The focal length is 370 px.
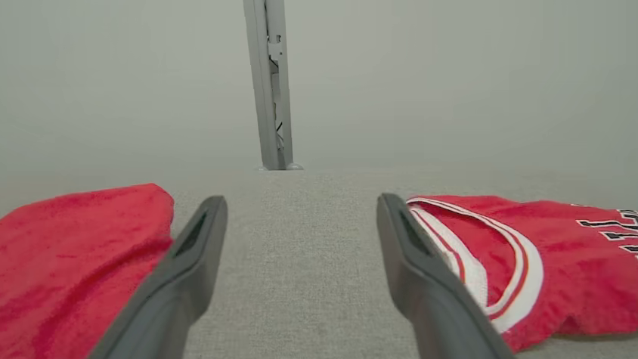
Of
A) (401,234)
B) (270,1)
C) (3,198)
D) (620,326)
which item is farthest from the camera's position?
(270,1)

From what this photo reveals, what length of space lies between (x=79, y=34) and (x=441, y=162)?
773 mm

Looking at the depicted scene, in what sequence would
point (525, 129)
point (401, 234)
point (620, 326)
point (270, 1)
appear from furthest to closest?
point (525, 129), point (270, 1), point (620, 326), point (401, 234)

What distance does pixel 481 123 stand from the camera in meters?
0.78

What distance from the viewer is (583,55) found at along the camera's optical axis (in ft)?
2.35

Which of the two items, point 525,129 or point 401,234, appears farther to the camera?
point 525,129

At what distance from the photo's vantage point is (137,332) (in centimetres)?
6.5

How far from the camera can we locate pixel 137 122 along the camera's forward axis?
761mm

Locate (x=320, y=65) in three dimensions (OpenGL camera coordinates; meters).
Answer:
(0.002, 0.224, -0.728)

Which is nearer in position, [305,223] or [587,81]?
[305,223]

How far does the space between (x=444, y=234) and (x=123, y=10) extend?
690mm

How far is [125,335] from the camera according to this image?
0.208 feet

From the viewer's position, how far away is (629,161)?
81.5cm

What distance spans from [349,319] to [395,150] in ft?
1.94

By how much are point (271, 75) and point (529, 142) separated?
1.810 ft

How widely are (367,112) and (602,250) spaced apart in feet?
1.77

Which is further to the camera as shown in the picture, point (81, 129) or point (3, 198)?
point (81, 129)

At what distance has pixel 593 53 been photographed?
28.21 inches

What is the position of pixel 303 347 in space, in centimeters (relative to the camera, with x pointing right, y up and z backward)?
(-1.0, -10.6, -23.7)

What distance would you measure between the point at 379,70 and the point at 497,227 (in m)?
0.49

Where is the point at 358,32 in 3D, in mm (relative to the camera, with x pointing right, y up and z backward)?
(73, 278, -700)

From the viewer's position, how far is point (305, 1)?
2.221ft

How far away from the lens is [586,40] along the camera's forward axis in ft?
2.32
